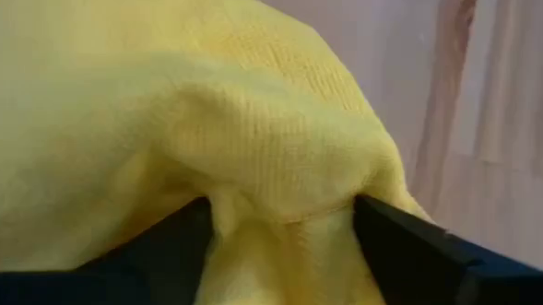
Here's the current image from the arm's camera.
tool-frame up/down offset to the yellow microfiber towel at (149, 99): up 4.1 cm
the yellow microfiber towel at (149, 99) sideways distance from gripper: left 4.3 cm
